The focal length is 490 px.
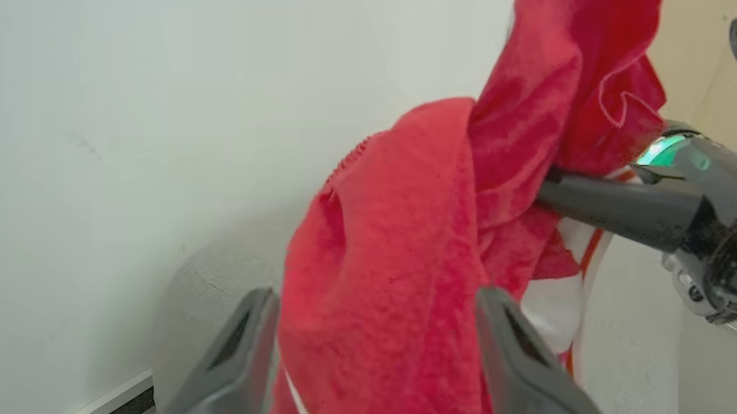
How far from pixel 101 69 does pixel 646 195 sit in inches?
21.53

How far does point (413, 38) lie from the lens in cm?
112.7

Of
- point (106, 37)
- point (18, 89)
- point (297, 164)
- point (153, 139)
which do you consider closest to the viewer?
point (18, 89)

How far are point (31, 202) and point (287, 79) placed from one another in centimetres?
42.7

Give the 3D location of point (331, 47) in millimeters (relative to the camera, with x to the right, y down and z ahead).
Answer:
(-63, -276, 884)

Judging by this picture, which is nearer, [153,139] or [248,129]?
[153,139]

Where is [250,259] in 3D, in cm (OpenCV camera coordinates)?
(-14.5, 6.5, 60.0)

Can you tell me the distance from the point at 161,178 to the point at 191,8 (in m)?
0.214

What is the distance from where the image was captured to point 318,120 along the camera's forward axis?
0.915 meters

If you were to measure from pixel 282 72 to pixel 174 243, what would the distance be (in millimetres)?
315

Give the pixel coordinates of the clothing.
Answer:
[394, 322]

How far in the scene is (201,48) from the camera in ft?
2.131

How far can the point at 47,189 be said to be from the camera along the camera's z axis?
20.45 inches

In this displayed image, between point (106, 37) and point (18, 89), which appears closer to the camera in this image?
point (18, 89)

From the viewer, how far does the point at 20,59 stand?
0.467 m

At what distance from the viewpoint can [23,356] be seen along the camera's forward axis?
21.16 inches

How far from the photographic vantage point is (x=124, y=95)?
22.51 inches

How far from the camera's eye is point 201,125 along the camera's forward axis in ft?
2.242
